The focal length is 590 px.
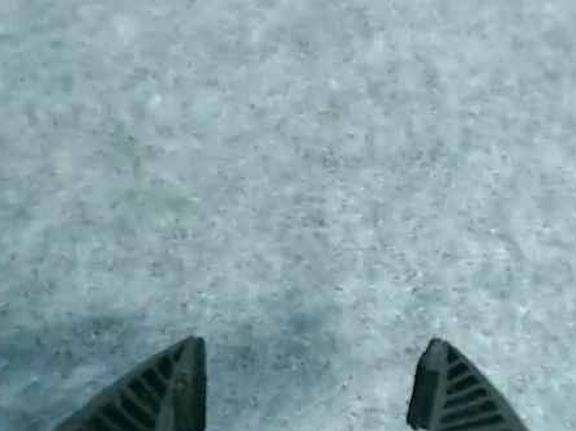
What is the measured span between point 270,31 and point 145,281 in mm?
80

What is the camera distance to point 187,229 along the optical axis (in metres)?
0.15

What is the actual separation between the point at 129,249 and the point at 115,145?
28mm

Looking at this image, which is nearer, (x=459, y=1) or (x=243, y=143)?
(x=243, y=143)

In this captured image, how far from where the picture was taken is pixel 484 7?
0.19m

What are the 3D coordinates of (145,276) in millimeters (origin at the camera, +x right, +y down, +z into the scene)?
(-35, 15, 143)

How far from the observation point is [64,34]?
16.0 centimetres

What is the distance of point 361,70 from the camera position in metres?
0.17

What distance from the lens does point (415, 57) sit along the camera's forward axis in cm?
17.6

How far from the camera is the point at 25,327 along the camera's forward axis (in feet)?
0.44

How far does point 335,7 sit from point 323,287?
0.08m

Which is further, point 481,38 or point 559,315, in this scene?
point 481,38

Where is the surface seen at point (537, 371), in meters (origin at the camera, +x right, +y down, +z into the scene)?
(0.063, 0.040, 0.151)

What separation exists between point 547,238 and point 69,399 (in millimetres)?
130

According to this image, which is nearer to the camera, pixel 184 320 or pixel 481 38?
pixel 184 320

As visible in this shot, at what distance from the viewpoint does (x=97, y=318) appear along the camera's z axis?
138mm

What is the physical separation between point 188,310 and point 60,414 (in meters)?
0.04

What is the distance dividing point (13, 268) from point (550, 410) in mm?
136

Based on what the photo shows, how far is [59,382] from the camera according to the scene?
0.431ft

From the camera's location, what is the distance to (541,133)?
0.17 metres

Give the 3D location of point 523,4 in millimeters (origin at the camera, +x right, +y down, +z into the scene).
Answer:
(71, -64, 189)
